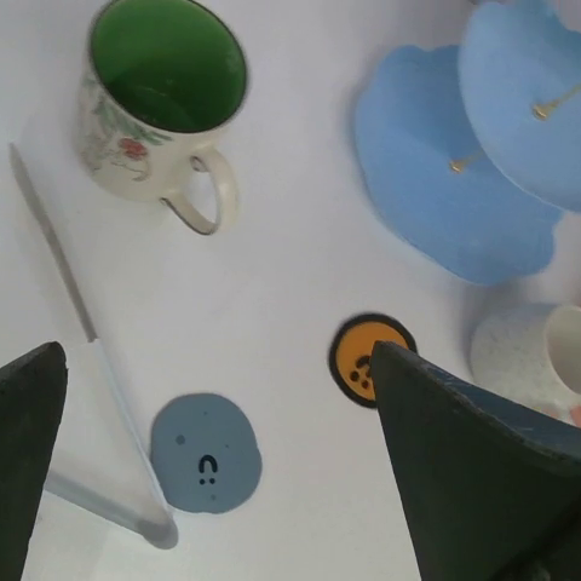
Question: Between the green mug and the image centre, which has the larger pixel x-coordinate, the object or the centre?
A. the centre B. the object
Answer: A

Question: Shifting the gripper to the camera's right: is that moving closer to the green mug?
A. no B. yes
Answer: A

